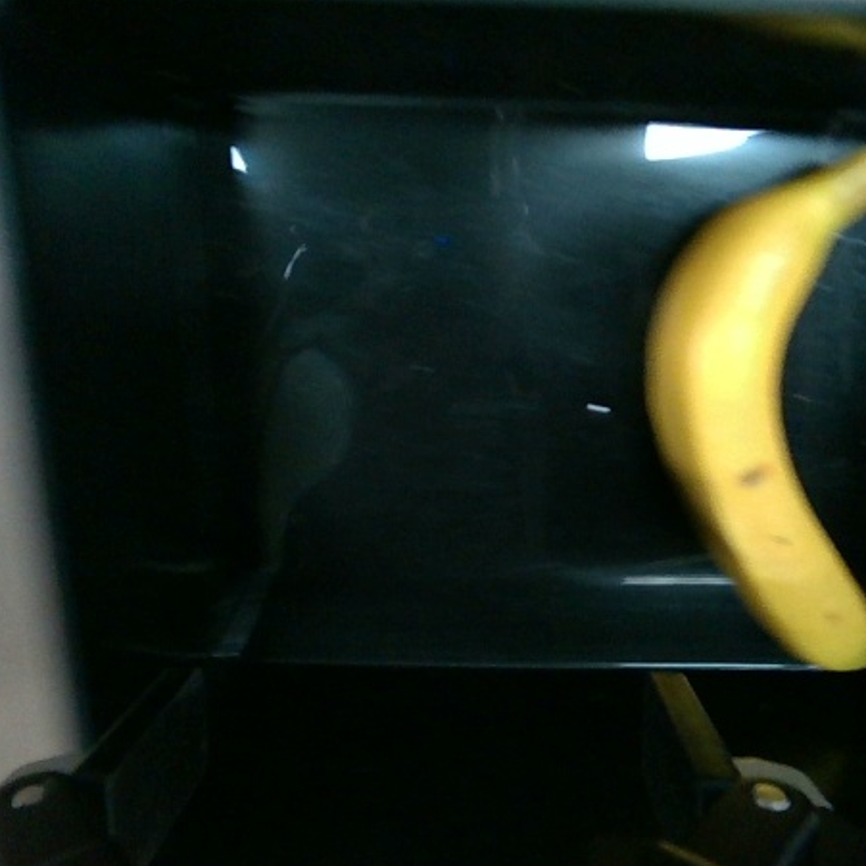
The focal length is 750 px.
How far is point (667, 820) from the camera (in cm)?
13.2
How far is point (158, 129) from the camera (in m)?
0.237
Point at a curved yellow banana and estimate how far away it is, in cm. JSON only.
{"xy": [736, 292], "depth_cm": 23.5}
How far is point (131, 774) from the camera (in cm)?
11.7
